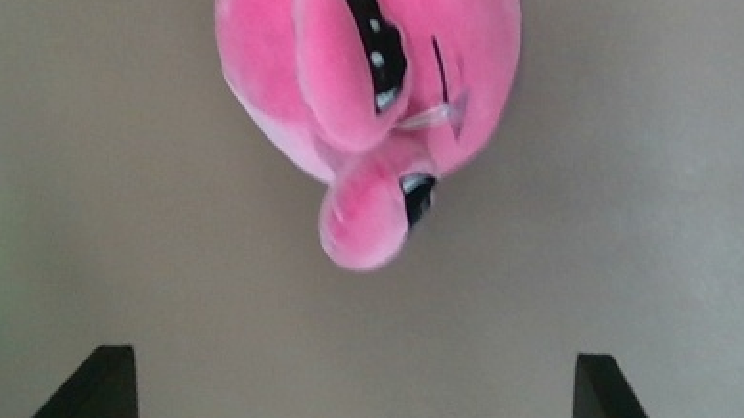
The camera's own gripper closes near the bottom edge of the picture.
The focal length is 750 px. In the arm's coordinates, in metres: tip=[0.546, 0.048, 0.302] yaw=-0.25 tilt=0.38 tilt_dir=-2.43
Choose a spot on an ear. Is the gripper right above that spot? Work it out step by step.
Ear: pixel (378, 200)
Spot straight below the gripper: (460, 122)
Error right in the picture ≈ -0.026 m
Error up in the picture ≈ -0.017 m
Picture right, in the arm's axes = (cos(yaw), sin(yaw)) = (cos(-0.25), sin(-0.25)) = (0.969, -0.247)
Picture up, in the arm's axes = (-sin(yaw), cos(yaw)) = (0.247, 0.969)
Move = error right × picture right + error up × picture up = -0.026 × (0.969, -0.247) + (-0.017) × (0.247, 0.969) = (-0.029, -0.010) m
Goal = tip + move = (0.546, 0.048) + (-0.029, -0.010) = (0.517, 0.038) m
Length of the move = √((-0.029)² + (-0.010)²) = 0.031 m
Lined up (within 0.02 m)? 0.031 ≥ 0.02, so no
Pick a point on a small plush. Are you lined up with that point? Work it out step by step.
Small plush: pixel (369, 8)
Spot straight below the gripper: (460, 122)
Error right in the picture ≈ -0.029 m
Error up in the picture ≈ 0.056 m
Picture right, in the arm's axes = (cos(yaw), sin(yaw)) = (cos(-0.25), sin(-0.25)) = (0.969, -0.247)
Picture up, in the arm's axes = (-sin(yaw), cos(yaw)) = (0.247, 0.969)
Move = error right × picture right + error up × picture up = -0.029 × (0.969, -0.247) + 0.056 × (0.247, 0.969) = (-0.014, 0.061) m
Goal = tip + move = (0.546, 0.048) + (-0.014, 0.061) = (0.532, 0.109) m
Length of the move = √((-0.014)² + 0.061²) = 0.063 m
Lined up (within 0.02 m)? 0.063 ≥ 0.02, so no
